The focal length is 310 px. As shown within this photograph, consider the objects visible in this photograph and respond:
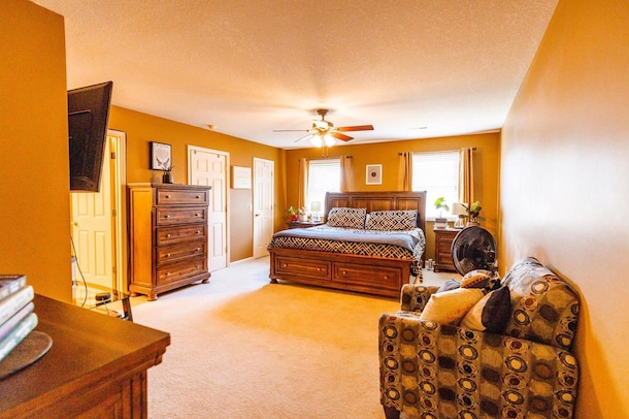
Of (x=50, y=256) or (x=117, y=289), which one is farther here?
(x=117, y=289)

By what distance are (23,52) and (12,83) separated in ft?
0.65

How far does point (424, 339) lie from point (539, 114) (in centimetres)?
177

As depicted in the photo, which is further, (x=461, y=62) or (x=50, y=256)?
(x=461, y=62)

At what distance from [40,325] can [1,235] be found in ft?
4.44

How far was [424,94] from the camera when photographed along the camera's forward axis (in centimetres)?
332

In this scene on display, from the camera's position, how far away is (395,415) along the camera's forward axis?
174 centimetres

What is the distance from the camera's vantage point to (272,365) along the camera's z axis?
2.29m

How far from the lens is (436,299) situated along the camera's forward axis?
1720 mm

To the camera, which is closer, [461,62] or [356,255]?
[461,62]

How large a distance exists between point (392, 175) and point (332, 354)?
14.0 feet

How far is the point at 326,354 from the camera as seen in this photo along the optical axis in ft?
8.13

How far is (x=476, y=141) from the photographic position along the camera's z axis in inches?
213

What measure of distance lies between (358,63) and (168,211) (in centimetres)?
284

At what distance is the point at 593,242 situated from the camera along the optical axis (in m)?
1.26

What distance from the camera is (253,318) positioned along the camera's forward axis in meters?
3.19

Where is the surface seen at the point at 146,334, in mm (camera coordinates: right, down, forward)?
(-381, 285, 704)

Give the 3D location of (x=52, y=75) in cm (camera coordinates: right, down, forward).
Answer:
(-158, -80, 184)

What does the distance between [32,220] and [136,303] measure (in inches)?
84.4

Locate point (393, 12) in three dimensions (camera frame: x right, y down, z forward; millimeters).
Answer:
(474, -1182, 1855)

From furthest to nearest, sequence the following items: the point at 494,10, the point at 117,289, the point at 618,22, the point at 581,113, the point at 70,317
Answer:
the point at 117,289
the point at 494,10
the point at 581,113
the point at 618,22
the point at 70,317

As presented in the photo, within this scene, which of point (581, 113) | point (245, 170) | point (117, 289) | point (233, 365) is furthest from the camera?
point (245, 170)

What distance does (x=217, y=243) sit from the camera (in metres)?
5.28
